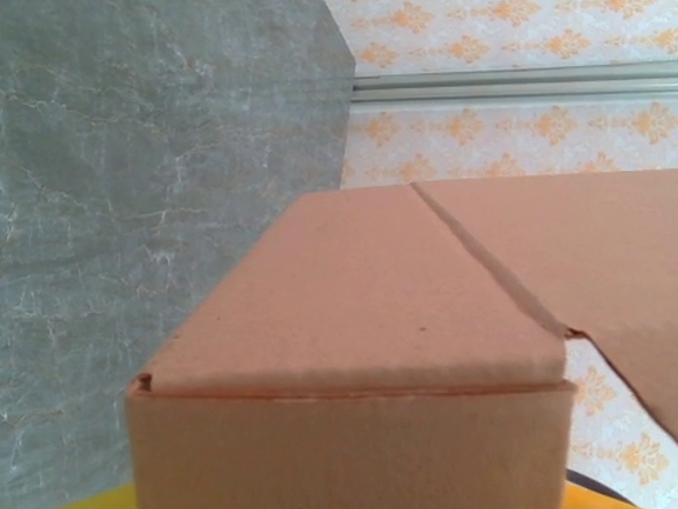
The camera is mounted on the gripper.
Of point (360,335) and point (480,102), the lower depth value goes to point (360,335).
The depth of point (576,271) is 2.8 inches.
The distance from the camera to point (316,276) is 2.9 inches.
